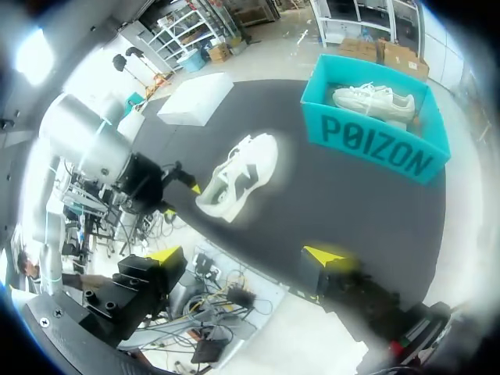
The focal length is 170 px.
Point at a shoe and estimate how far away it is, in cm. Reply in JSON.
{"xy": [247, 169], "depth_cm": 43.1}
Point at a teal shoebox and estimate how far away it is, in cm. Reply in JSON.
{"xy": [333, 69], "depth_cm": 39.5}
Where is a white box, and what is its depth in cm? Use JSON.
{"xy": [193, 103], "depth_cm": 63.2}
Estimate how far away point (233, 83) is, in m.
0.73
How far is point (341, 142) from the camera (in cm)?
37.1
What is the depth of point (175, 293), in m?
0.96
